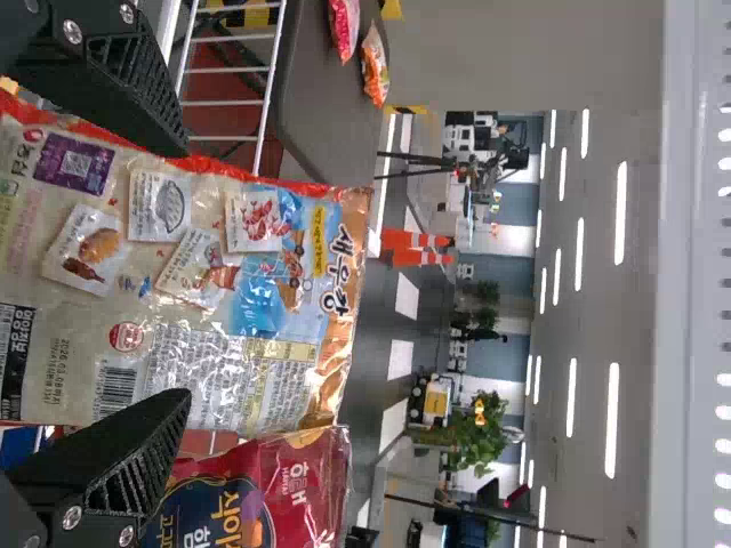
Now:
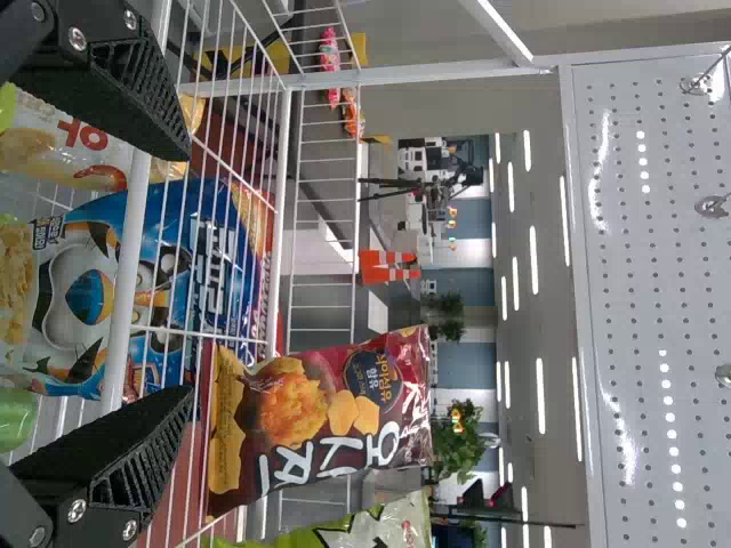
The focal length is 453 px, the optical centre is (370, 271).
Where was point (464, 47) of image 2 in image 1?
[519, 0]
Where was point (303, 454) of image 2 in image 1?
out of view
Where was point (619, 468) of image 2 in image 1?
out of view
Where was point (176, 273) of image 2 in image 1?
out of view
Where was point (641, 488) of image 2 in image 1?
out of view
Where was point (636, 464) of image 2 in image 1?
out of view
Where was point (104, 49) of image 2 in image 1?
on the gripper
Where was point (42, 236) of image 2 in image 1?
out of view
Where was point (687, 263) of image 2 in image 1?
out of view
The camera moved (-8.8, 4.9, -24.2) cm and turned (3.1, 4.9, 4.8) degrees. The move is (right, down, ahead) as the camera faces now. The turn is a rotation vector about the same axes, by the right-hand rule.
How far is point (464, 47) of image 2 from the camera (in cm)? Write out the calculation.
In image 1: (519, 0)
Lens distortion: small
With the camera's turn undone = (519, 0) rotated by (-3.1, -4.9, -4.8) degrees = (453, 28)
Shift in y = 28 - 47 = -19 px
Pixels from centre = 28 - 271 = -243 px
Depth = (focal length × move down - pixels from centre × move ahead) / shift = (453 × 4.9 - (-243) × (-24.2)) / (-19) = (2219.7 - 5880.6) / (-19) = -3660.9 / (-19) = 192.7 cm
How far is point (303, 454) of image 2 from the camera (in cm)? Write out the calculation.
In image 1: out of view, so can't triangulate
Depth by eye ≈ 39.9 cm
